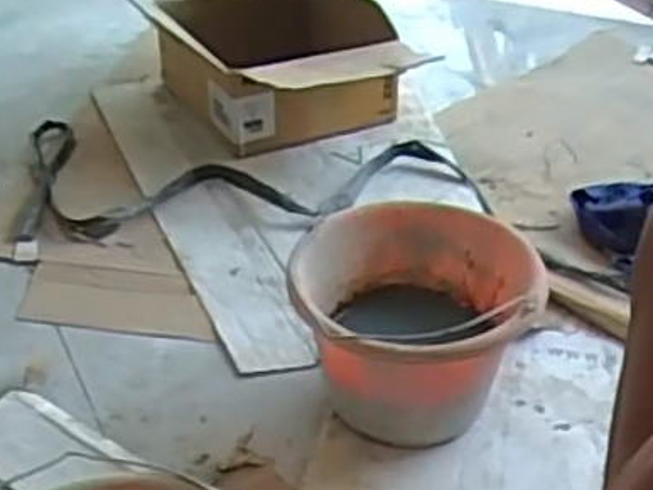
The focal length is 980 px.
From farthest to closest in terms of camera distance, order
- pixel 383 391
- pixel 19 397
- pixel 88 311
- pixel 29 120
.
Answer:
1. pixel 29 120
2. pixel 88 311
3. pixel 19 397
4. pixel 383 391

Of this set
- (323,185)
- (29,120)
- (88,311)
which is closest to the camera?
(88,311)

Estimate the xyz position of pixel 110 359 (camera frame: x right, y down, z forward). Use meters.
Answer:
(-0.227, 0.121, 1.049)

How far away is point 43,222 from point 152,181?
0.536ft

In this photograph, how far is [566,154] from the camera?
1.456 m

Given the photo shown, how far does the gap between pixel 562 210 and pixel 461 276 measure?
0.339m

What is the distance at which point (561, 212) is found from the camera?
1298 mm

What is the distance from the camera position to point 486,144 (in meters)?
1.474

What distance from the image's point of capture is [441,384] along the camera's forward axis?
0.855 meters

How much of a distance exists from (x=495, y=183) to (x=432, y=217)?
1.257 ft

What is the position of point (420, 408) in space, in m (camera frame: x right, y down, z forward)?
(0.087, 0.149, 0.891)

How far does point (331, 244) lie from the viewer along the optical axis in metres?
0.982

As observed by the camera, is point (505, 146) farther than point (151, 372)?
Yes

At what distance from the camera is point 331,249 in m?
0.984

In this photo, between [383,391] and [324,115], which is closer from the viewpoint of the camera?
[383,391]

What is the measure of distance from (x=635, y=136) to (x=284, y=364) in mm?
746

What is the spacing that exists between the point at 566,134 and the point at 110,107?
28.17 inches

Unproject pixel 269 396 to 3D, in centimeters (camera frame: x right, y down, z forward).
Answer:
(-5.9, 15.6, 101.2)

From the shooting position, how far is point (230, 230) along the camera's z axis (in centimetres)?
126.1

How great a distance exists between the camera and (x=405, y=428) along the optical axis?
0.914 m

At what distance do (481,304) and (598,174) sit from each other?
1.602 feet

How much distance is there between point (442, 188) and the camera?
1.344 meters

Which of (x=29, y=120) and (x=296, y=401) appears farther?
(x=29, y=120)
